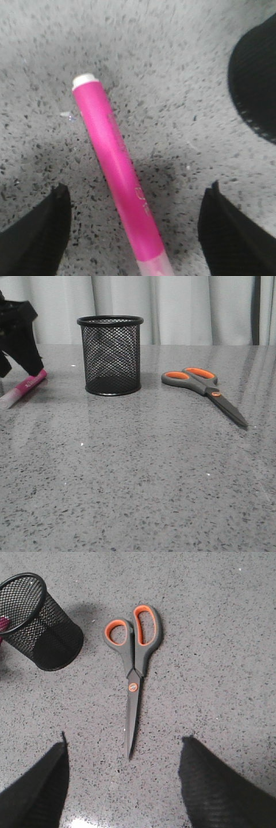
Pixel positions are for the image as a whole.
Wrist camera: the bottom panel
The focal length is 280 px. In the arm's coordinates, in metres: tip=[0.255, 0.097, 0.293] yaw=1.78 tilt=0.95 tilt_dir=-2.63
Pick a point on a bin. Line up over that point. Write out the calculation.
Bin: at (35, 620)
Going straight down, the gripper lands at: (202, 807)
Gap right in the picture ≈ -0.134 m
Gap up in the picture ≈ 0.189 m
Picture right, in the arm's axes = (cos(yaw), sin(yaw)) = (cos(1.78), sin(1.78)) = (-0.208, 0.978)
Picture up, in the arm's axes = (-sin(yaw), cos(yaw)) = (-0.978, -0.208)
Move = gap right × picture right + gap up × picture up = -0.134 × (-0.208, 0.978) + 0.189 × (-0.978, -0.208) = (-0.157, -0.170) m
New position = tip + move = (0.255, 0.097) + (-0.157, -0.170) = (0.098, -0.073) m
Length of the move = √((-0.157)² + (-0.170)²) = 0.231 m
Lined up before the move (within 0.02 m)? 0.231 ≥ 0.02, so no
